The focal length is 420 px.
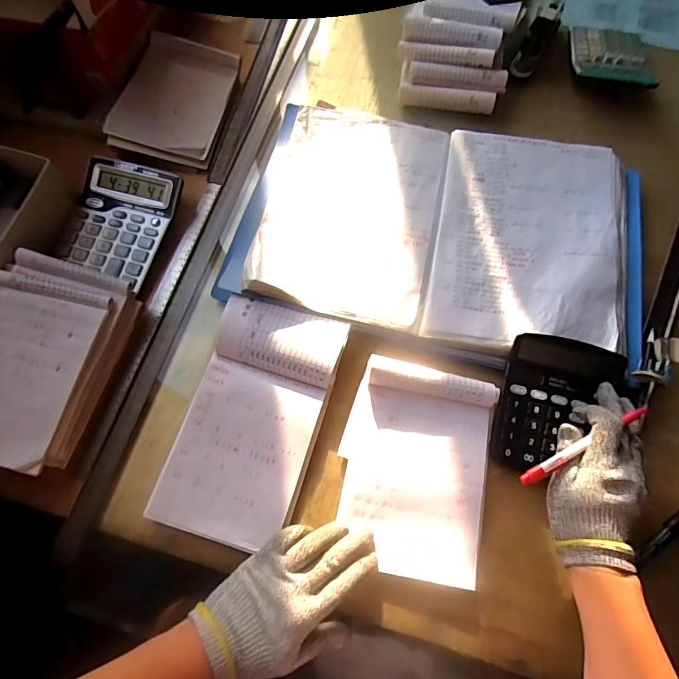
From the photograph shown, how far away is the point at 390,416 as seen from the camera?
45.7cm

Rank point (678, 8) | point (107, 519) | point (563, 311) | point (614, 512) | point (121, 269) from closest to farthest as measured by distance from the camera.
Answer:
point (614, 512) → point (107, 519) → point (563, 311) → point (121, 269) → point (678, 8)

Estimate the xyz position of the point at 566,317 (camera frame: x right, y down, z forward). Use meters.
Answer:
(0.254, -0.025, 0.475)

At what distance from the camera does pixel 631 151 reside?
602 millimetres

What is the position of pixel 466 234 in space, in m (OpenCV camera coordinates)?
(0.155, -0.129, 0.521)

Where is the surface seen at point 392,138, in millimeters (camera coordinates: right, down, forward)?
(72, -274, 580)

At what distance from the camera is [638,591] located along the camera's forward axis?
1.137ft

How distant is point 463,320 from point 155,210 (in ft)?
1.37

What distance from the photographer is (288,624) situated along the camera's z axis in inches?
14.08

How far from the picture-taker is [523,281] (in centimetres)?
50.1

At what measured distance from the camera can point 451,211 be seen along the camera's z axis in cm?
53.3

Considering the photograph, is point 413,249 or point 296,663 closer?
point 296,663

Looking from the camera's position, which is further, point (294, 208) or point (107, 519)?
point (294, 208)

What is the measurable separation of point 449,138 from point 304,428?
0.43 metres

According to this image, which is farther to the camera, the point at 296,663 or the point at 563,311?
the point at 563,311

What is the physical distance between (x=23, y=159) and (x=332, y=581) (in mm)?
746

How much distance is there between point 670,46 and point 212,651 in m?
0.99

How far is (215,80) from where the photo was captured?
641 millimetres

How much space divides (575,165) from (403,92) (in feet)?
0.82

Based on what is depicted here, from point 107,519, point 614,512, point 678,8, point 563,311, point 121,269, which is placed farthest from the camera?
point 678,8

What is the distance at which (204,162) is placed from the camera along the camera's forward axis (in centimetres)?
59.7

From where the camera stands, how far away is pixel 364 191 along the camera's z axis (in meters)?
0.56

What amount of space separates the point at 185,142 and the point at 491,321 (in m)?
0.48
